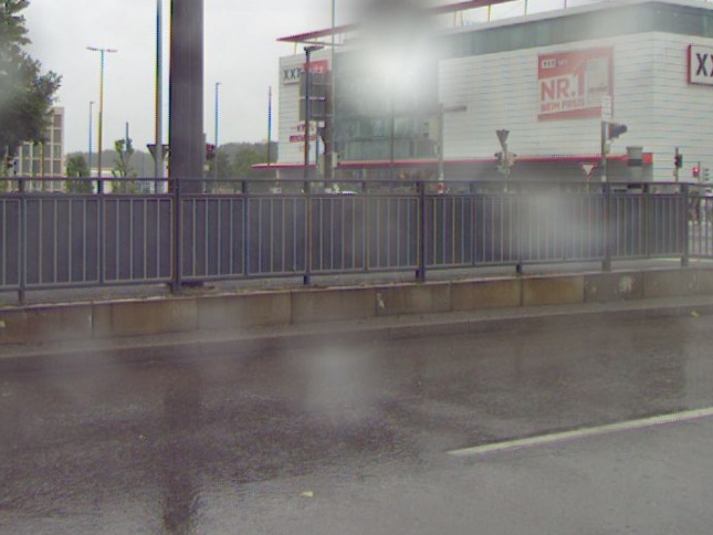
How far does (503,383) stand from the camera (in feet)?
39.1

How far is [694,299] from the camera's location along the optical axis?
42.8 ft

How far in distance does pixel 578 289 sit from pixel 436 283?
213cm

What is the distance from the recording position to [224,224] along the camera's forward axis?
9532 millimetres

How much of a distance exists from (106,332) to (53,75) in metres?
52.7

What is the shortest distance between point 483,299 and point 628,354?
261 cm

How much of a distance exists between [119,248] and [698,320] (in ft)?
25.8

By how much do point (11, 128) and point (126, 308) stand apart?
49.2m

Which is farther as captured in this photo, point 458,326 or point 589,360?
point 589,360

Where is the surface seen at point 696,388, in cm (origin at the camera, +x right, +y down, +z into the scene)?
(396, 135, 1414)

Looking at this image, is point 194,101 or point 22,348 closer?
point 22,348

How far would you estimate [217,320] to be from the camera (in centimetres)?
926

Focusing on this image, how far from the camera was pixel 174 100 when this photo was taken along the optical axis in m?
9.53

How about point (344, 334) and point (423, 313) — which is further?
point (423, 313)

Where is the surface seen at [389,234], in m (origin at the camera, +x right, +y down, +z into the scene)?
(0.29, -0.31, 10.78)

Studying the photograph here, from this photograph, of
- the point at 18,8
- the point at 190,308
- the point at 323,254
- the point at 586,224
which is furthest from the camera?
the point at 18,8

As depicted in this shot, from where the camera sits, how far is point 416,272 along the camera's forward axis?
35.9 ft

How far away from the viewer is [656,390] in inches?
538

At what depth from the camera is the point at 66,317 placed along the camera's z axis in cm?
837

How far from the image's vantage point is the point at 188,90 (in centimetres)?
954

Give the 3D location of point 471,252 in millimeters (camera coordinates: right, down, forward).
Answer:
(1145, -167, 11696)

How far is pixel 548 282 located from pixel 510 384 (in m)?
1.11

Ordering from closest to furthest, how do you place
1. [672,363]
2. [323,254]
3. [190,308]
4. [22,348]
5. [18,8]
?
[22,348]
[190,308]
[323,254]
[672,363]
[18,8]
